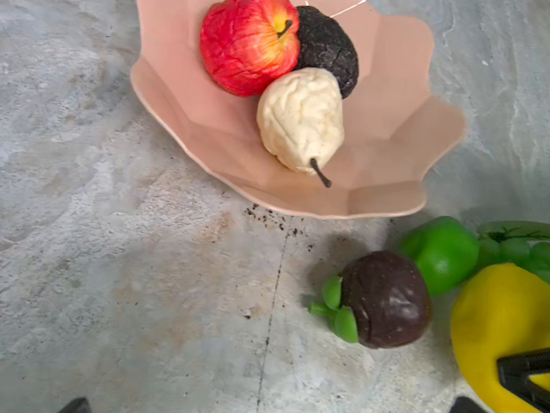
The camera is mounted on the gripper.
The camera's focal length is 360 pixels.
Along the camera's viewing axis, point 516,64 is forty-eight centimetres out.
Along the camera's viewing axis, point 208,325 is twenty-three centimetres out.
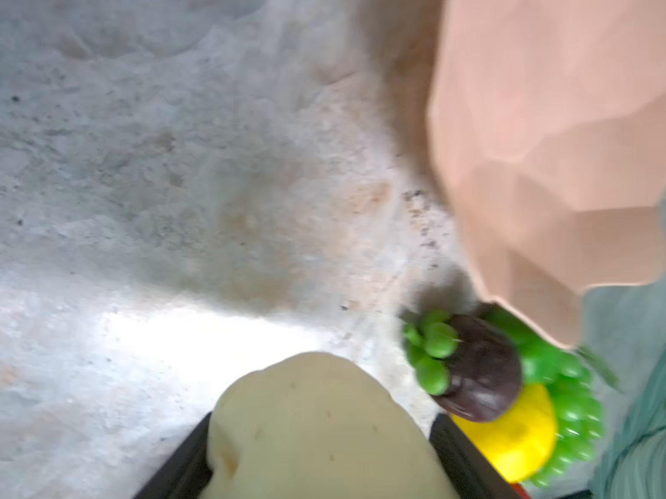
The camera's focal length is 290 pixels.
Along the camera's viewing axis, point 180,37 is eleven centimetres out.
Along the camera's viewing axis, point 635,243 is twenty centimetres out.
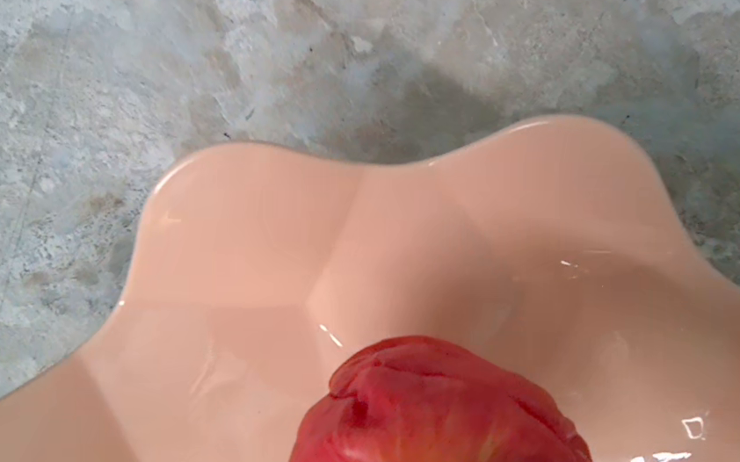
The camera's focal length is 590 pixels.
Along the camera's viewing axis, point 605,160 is fourteen centimetres out.
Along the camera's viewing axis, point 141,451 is eighteen centimetres out.
